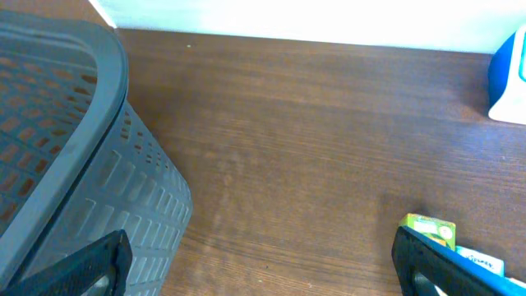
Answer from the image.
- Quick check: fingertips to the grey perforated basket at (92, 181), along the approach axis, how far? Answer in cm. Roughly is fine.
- 8 cm more.
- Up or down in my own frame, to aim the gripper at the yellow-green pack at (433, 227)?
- It's down in the gripper's frame.
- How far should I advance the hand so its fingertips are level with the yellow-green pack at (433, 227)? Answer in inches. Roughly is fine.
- Close to 7 in.
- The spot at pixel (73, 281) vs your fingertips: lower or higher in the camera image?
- In the camera image, the spot at pixel (73, 281) appears lower than the fingertips.
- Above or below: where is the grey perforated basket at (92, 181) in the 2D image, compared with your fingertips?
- In the 2D image, the grey perforated basket at (92, 181) is above the fingertips.
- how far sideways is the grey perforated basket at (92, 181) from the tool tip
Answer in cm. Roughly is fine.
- Something like 11 cm left.
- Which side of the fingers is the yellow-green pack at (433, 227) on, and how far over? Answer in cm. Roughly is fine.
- Estimate: 21 cm right.
